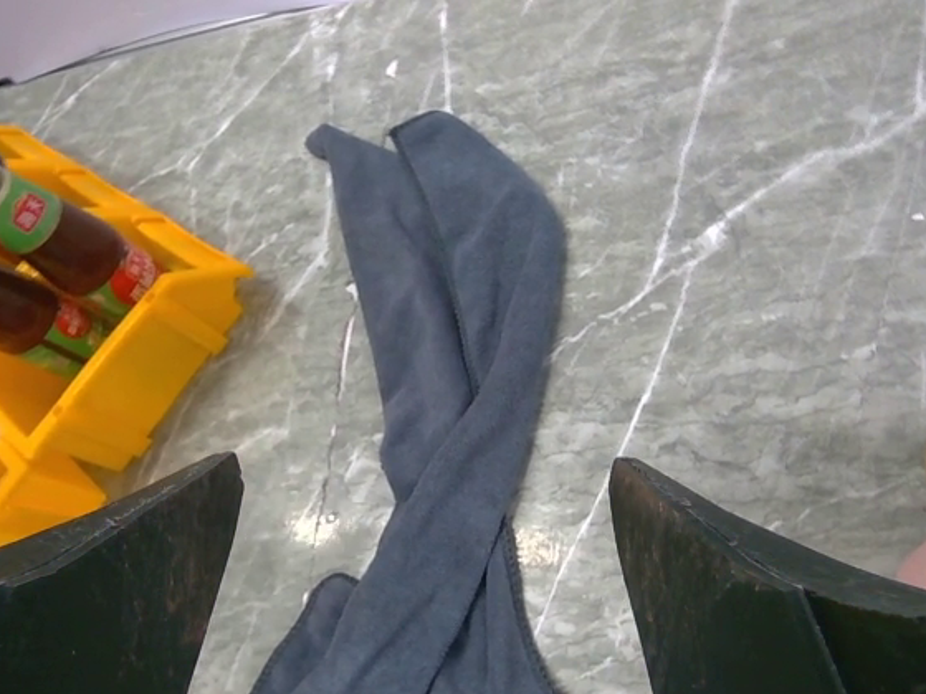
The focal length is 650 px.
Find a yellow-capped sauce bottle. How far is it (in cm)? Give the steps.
Pixel: (85, 256)
Endpoints: (7, 248), (48, 190)
Size in the image = √((48 - 7)² + (248 - 190)²) = 71 px
True size ≈ 4.1 cm
Distance from the camera = focal length × true size / size in the image = 650 × 4.1 / 71 = 37.5 cm
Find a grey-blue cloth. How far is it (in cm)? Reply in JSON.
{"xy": [407, 684], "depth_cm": 32.8}
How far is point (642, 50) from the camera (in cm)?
44.3
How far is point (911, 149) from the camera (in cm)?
35.9
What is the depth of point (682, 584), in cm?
10.3
